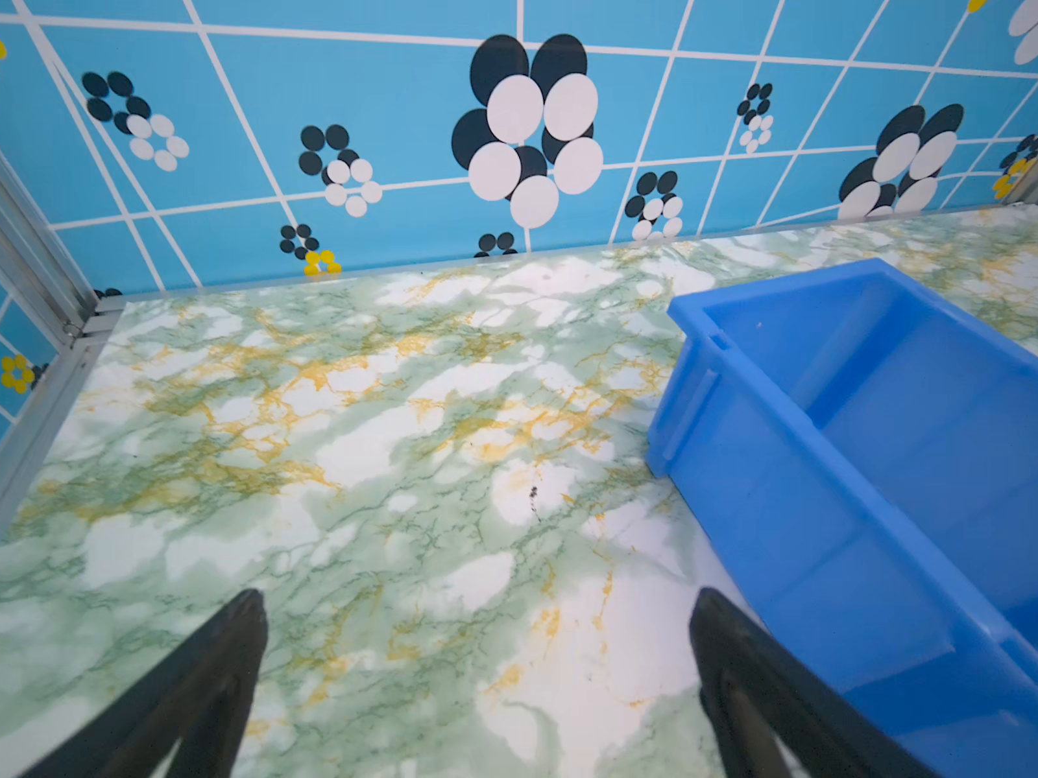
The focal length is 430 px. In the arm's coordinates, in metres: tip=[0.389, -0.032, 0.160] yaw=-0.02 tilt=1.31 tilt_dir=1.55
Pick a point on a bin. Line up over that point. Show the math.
Bin: at (835, 539)
Where the gripper would land: (464, 753)
Error right in the image ≈ 0.155 m
Error up in the image ≈ 0.052 m
Image right, in the arm's axes = (cos(yaw), sin(yaw)) = (cos(-0.02), sin(-0.02)) = (1.000, -0.020)
Image up, in the arm's axes = (-sin(yaw), cos(yaw)) = (0.020, 1.000)
Move = error right × image right + error up × image up = 0.155 × (1.000, -0.020) + 0.052 × (0.020, 1.000) = (0.156, 0.049) m
New position = tip + move = (0.389, -0.032) + (0.156, 0.049) = (0.545, 0.017) m
Distance to move = √(0.156² + 0.049²) = 0.164 m
Lined up before moving (within 0.02 m)? 0.164 ≥ 0.02, so no
